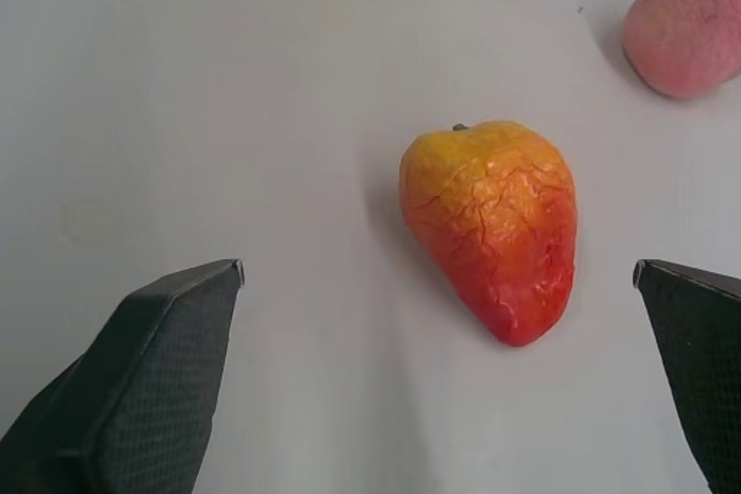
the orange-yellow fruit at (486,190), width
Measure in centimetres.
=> I'd put it at 5.0 cm.
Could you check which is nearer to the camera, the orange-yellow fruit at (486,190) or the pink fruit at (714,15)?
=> The orange-yellow fruit sits closer.
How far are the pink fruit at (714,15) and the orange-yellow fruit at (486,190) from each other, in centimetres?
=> It's about 15.8 cm.
